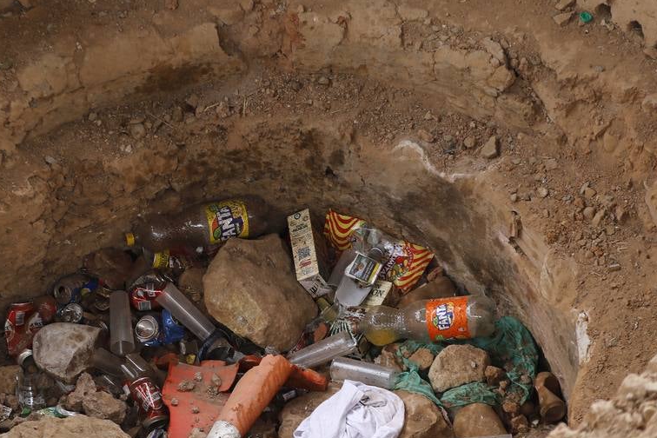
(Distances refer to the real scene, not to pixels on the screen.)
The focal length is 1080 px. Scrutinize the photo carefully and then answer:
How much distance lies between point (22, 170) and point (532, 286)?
2.25m

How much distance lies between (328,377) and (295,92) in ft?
4.33

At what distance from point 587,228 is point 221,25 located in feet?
5.92

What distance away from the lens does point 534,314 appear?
466cm

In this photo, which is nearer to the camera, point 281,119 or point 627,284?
point 627,284

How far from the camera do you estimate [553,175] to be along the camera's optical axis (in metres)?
4.55

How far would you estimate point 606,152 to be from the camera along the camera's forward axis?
4.44 meters

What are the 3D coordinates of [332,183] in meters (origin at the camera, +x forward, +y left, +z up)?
(5.21, -0.02, 0.17)

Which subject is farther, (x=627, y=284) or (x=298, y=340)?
(x=298, y=340)

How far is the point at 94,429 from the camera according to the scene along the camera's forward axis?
4342 millimetres

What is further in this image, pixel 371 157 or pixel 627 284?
pixel 371 157

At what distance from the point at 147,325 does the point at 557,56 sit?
2.22 m

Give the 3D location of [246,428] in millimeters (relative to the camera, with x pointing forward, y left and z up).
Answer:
(4634, 354, -905)

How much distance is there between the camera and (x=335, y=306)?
525cm

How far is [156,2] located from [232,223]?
1.13 m

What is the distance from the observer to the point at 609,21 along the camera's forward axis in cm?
454

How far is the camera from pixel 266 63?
4993 millimetres

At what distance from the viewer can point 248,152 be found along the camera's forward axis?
5062 mm

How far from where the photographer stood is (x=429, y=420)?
4.59 m

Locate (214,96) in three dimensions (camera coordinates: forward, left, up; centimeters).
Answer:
(500, 53, 56)

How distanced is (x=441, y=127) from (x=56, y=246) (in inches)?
73.2
